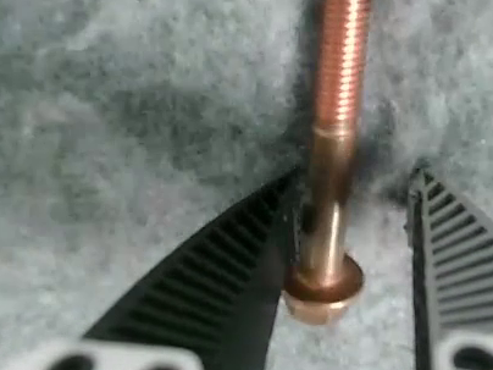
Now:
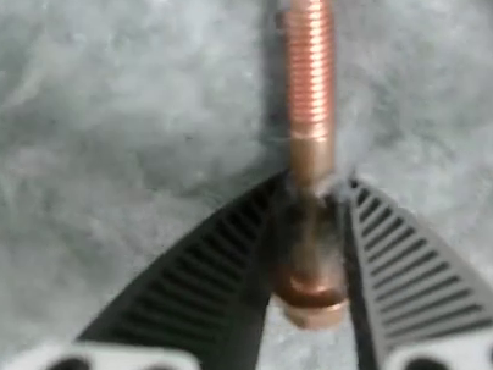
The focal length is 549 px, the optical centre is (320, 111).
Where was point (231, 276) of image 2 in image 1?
on the gripper
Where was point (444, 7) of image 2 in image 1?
out of view
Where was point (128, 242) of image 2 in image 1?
[135, 211]
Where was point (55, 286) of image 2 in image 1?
[42, 236]
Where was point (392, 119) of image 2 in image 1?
[435, 160]
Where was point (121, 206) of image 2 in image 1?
[140, 176]
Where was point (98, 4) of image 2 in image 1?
out of view
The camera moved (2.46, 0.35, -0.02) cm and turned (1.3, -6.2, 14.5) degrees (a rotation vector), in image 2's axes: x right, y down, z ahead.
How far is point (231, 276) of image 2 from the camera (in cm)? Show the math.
Same point in image 1: it moves with the camera, so can't triangulate
Estimated depth: about 9.7 cm
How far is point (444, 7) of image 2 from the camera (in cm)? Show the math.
Same point in image 1: out of view, so can't triangulate
Estimated depth: about 10.4 cm
